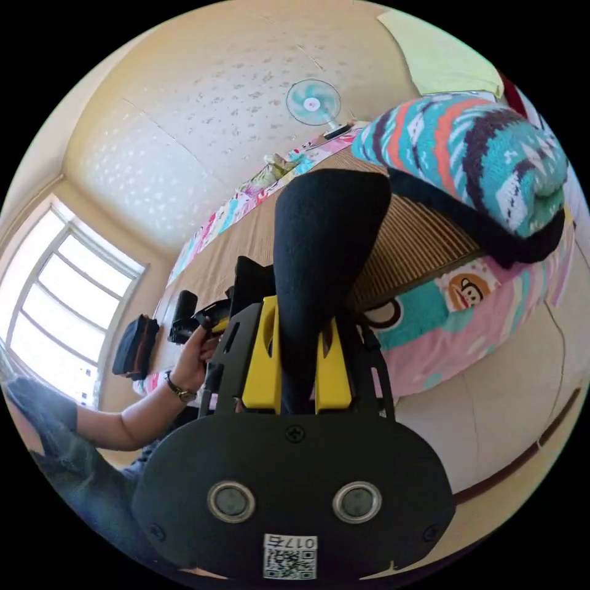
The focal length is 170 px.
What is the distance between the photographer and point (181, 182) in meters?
1.22

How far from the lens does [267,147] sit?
110.8 cm

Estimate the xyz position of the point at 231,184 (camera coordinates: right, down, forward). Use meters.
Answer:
(-0.574, -1.093, 1.336)

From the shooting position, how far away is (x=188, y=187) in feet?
4.18

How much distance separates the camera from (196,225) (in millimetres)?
1612

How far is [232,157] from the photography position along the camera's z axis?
1.14m

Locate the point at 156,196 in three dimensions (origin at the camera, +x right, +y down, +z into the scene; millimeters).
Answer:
(-1414, -1085, 1250)

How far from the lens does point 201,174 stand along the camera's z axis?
121.2 centimetres

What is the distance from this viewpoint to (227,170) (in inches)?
48.35

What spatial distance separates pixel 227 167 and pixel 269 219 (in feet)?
3.65

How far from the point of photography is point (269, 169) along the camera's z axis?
2.959ft

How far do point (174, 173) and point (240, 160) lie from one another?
667 mm

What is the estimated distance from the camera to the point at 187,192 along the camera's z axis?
1.32 m

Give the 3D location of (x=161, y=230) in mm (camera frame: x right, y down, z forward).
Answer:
(-1535, -825, 1579)
